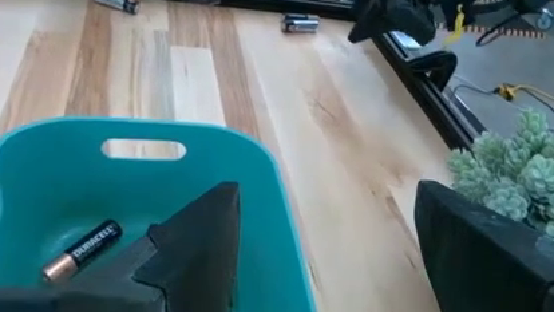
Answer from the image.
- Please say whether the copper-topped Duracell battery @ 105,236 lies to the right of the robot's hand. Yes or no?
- No.
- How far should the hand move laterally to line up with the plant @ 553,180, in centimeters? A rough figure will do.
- 12 cm to the right.
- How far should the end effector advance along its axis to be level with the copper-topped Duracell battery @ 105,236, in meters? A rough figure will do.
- Approx. 0.12 m.
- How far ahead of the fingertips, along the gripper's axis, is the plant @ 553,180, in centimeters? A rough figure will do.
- Approx. 10 cm.
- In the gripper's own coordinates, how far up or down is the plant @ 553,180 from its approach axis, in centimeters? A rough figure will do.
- 4 cm down.
